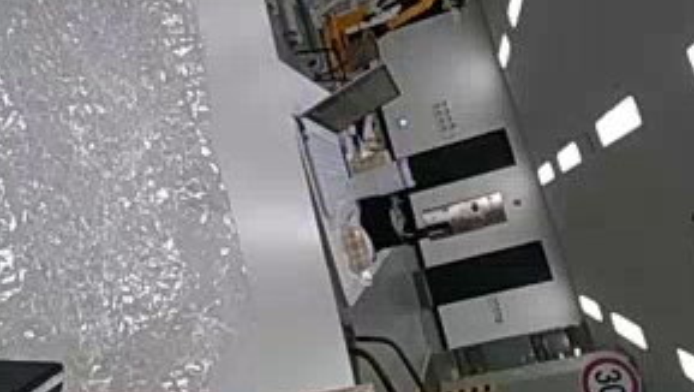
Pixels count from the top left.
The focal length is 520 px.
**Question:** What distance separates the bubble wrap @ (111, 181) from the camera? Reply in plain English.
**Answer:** The bubble wrap @ (111, 181) has a depth from the camera of 27.4 centimetres.

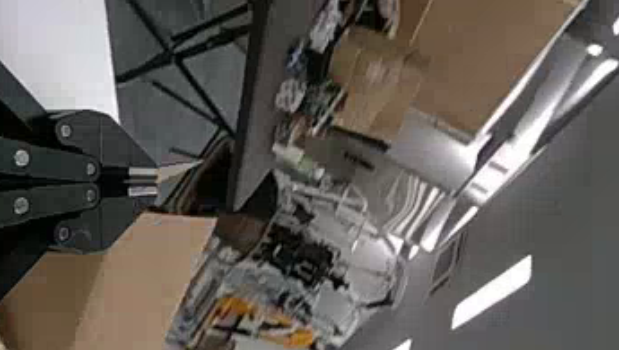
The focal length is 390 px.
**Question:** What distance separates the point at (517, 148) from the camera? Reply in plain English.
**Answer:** The point at (517, 148) has a depth from the camera of 376.0 centimetres.

